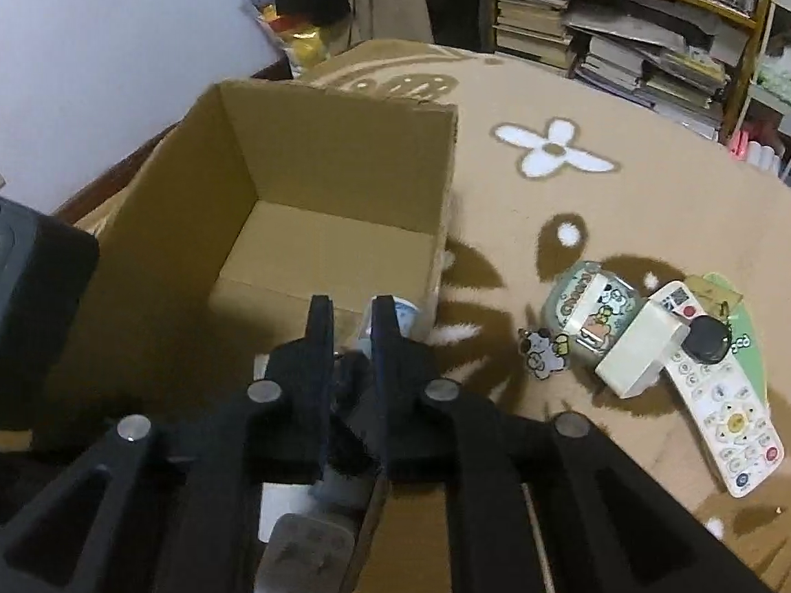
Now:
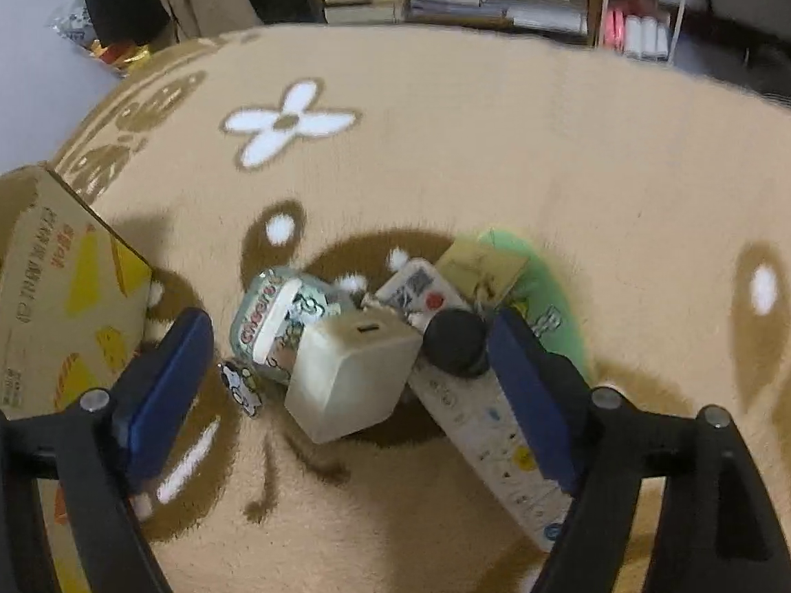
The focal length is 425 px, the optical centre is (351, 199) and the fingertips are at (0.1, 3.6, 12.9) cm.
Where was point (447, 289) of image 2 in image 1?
[697, 305]
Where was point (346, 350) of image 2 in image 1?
[677, 321]
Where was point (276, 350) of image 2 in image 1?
[590, 324]
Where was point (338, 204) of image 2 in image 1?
[612, 228]
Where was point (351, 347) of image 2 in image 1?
[678, 323]
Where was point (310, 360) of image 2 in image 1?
[644, 329]
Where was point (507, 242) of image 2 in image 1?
[724, 284]
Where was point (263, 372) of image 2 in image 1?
[575, 340]
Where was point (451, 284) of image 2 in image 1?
[699, 302]
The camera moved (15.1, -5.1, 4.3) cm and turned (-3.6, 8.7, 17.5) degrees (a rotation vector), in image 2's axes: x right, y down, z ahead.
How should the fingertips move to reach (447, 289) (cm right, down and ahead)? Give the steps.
Same point in image 1: (697, 305)
Lens distortion: too large to triangulate
Estimated depth ≈ 18.4 cm
Right of the camera ≈ 4.3 cm
Down from the camera ≈ 4.0 cm
From the fingertips = (right, down, depth) - fingertips = (4.3, 4.0, 18.4) - (0.1, 3.6, 12.9) = (4.2, 0.4, 5.5) cm
Is that point where the fingertips would close? no
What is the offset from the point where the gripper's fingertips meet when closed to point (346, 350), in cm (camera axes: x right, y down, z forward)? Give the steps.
Same point in image 1: (677, 321)
Lens distortion: too large to triangulate
Estimated depth ≈ 14.4 cm
Right of the camera ≈ -0.2 cm
Down from the camera ≈ 5.3 cm
From the fingertips = (right, down, depth) - fingertips = (-0.2, 5.3, 14.4) - (0.1, 3.6, 12.9) = (-0.3, 1.7, 1.5) cm
Is that point where the fingertips would close? no
